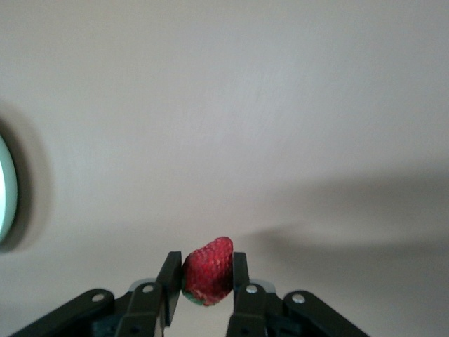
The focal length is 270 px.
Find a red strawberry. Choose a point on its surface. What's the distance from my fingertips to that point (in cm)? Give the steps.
Where the fingertips would meet: at (208, 268), depth: about 16.4 cm
Red strawberry: at (208, 270), depth: about 14.6 cm
Ahead = object depth - fingertip depth = 14.6 - 16.4 = -1.8 cm
Right of the fingertips: about 0.1 cm
Down from the fingertips: about -0.5 cm
Total distance = sqrt(ahead^2 + right^2 + down^2) = sqrt((-1.8)^2 + 0.1^2 + (-0.5)^2) = 1.9 cm
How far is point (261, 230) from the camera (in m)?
0.229
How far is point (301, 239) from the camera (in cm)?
21.9
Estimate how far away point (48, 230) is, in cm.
31.7
